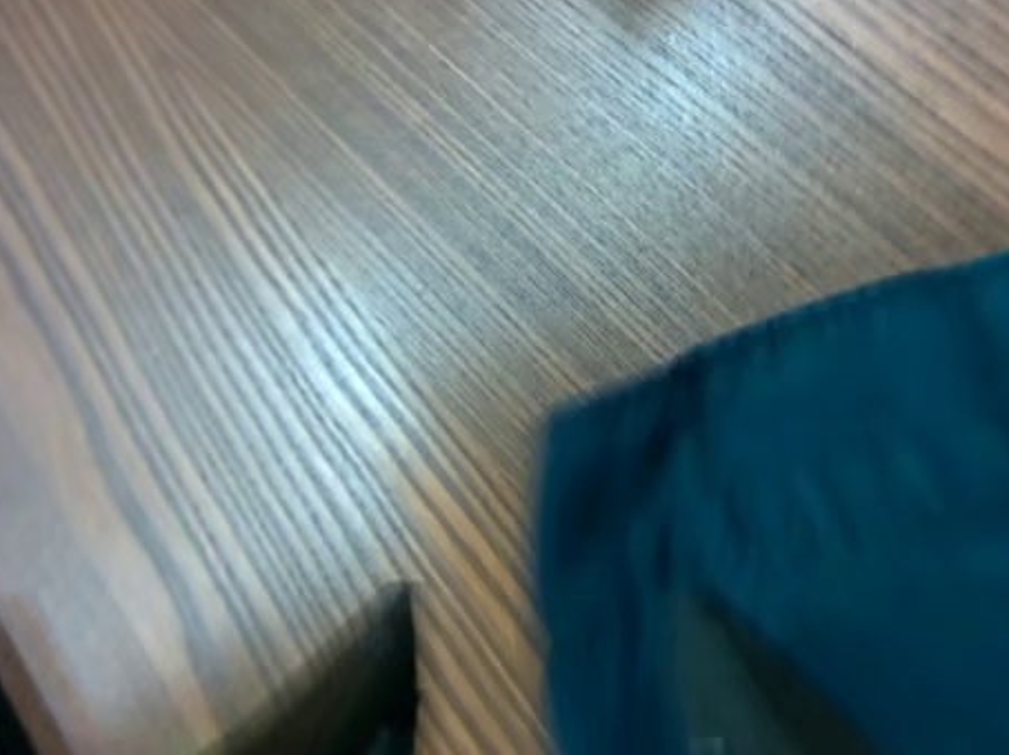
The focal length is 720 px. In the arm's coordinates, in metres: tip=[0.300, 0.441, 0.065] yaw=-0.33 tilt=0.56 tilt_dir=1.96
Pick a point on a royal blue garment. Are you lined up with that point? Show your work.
Royal blue garment: pixel (950, 469)
Going straight down, the gripper lands at: (680, 512)
Error right in the image ≈ 0.050 m
Error up in the image ≈ 0.014 m
Image right, in the arm's axes = (cos(yaw), sin(yaw)) = (cos(-0.33), sin(-0.33)) = (0.946, -0.324)
Image up, in the arm's axes = (-sin(yaw), cos(yaw)) = (0.324, 0.946)
Move = error right * image right + error up * image up = 0.050 * (0.946, -0.324) + 0.014 * (0.324, 0.946) = (0.052, -0.003) m
Goal = tip + move = (0.300, 0.441) + (0.052, -0.003) = (0.352, 0.438) m
Length of the move = sqrt(0.052^2 + (-0.003)^2) = 0.052 m
Lined up (within 0.02 m)? 0.052 >= 0.02, so no
